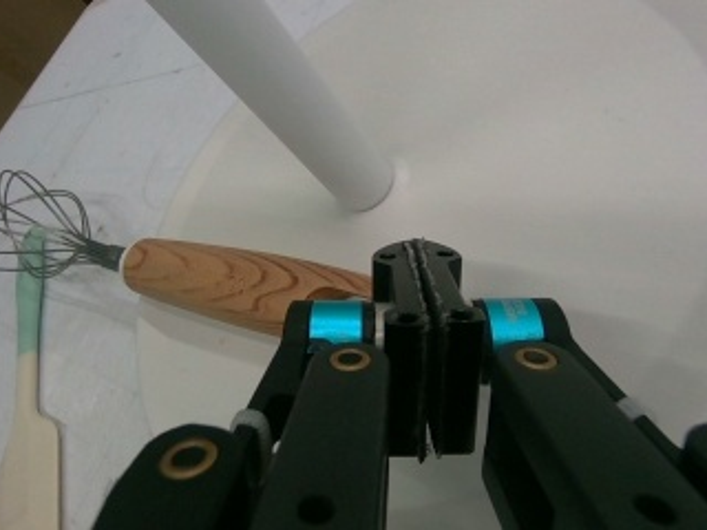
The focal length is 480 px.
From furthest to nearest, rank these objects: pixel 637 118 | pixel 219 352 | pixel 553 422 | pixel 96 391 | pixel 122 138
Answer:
pixel 122 138 > pixel 96 391 > pixel 219 352 > pixel 637 118 > pixel 553 422

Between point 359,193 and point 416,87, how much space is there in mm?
49

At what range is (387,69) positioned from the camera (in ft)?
0.577

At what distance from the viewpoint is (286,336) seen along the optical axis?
82 millimetres

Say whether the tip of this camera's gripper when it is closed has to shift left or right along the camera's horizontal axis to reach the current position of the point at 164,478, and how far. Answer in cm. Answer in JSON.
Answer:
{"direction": "left", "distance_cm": 3.2}

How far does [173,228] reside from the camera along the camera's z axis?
0.665 feet

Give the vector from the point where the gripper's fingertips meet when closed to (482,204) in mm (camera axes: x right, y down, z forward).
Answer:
(24, -22, 16)

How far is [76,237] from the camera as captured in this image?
27.3cm

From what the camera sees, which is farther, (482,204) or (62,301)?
(62,301)

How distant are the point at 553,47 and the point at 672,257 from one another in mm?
76

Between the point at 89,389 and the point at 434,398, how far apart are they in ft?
0.589

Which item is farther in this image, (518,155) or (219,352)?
(219,352)

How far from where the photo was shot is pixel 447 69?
6.26 inches

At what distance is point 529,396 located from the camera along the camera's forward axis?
0.060 meters

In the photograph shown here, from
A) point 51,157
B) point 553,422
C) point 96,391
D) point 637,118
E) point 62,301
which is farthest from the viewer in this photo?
point 51,157

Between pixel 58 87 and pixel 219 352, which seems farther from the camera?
pixel 58 87

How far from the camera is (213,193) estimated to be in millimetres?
200

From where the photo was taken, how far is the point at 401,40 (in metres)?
0.179

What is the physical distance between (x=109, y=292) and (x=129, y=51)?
0.237 meters

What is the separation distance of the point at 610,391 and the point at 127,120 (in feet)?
1.079

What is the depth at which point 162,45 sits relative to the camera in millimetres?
344

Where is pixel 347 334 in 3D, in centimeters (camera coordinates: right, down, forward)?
(-0.1, 1.2, 8.1)

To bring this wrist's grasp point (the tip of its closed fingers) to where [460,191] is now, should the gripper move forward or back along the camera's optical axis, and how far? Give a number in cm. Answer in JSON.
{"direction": "forward", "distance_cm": 2.2}

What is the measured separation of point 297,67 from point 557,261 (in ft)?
0.248

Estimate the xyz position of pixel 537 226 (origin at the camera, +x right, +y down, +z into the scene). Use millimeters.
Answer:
(45, -10, 117)

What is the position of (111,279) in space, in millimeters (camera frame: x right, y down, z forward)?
(-117, 7, 234)

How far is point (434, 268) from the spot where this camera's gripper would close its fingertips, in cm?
2.5
